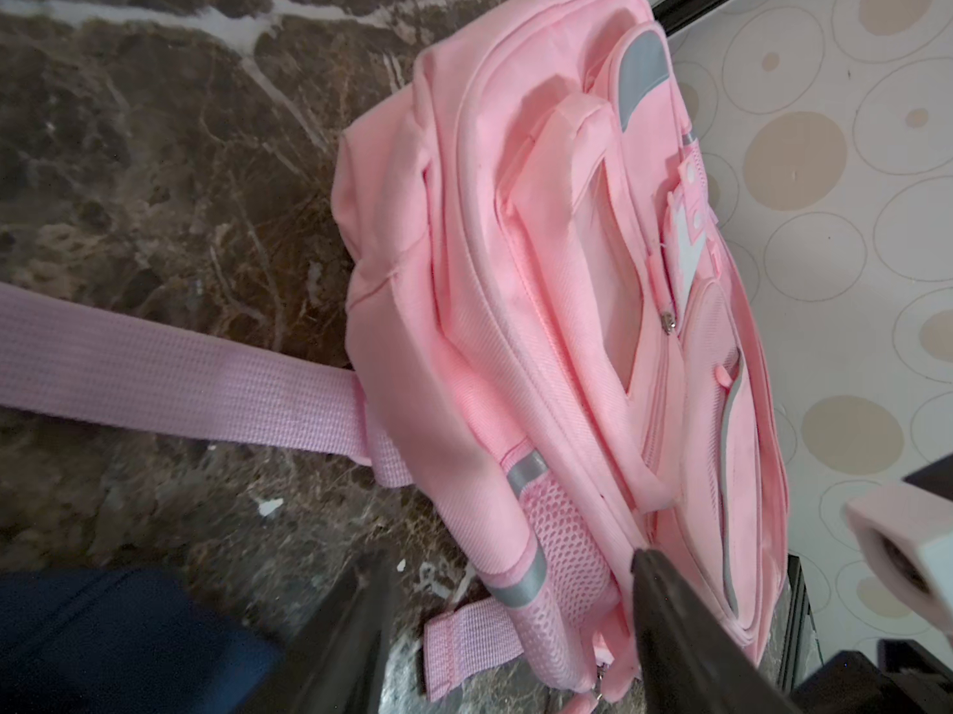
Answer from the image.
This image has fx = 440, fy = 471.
distance, fingertips to the pink backpack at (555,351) (m) = 0.059
pre-approach end effector alignment for the grey strip at (646,65) (m; use signs: + is right and up) = [0.076, 0.099]
the grey strip at (646,65) offset from fingertips along pointing direction (m) = 0.214
